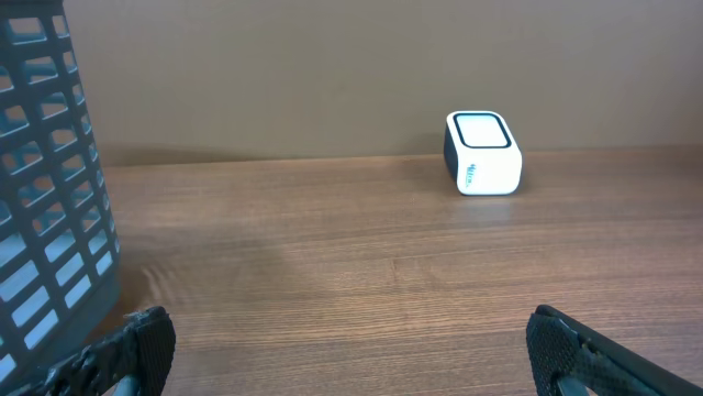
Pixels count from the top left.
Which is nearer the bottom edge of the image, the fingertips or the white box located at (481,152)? the fingertips
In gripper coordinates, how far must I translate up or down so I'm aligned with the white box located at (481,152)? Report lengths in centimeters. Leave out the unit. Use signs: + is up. -8.4
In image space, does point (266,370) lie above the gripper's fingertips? no
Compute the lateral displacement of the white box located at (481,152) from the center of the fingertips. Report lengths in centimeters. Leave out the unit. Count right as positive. +17.6
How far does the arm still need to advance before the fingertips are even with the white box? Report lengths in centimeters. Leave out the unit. 39.3
